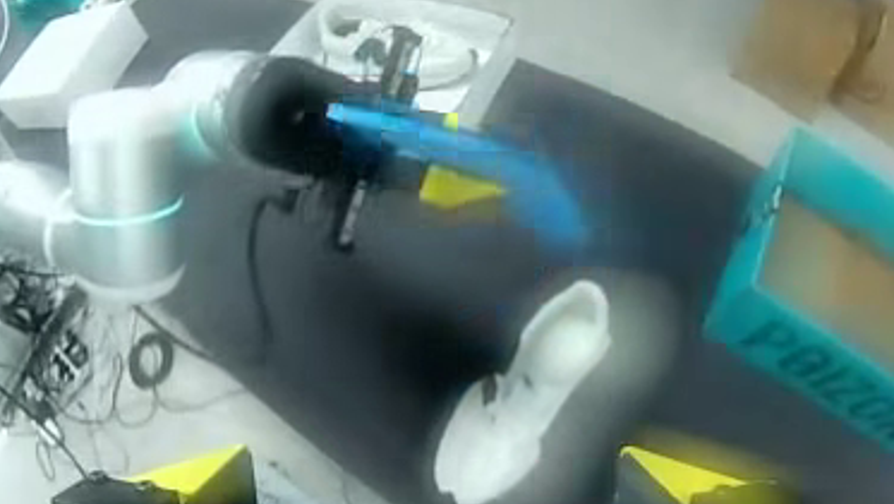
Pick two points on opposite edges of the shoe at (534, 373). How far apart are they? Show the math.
Physical size: about 28.6 cm
Edges: (454, 501), (592, 281)
Apparent size = sqrt((592 - 454)^2 + (501 - 281)^2) = 260 px
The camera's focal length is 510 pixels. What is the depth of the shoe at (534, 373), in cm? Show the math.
Distance = focal length * physical size / apparent size = 510 * 28.6 / 260 = 56.1 cm
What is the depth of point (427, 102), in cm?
81.3
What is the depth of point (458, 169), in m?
0.24
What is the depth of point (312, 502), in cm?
118.8
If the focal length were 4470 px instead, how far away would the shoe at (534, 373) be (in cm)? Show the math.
Distance = focal length * physical size / apparent size = 4470 * 28.6 / 260 = 491.7 cm
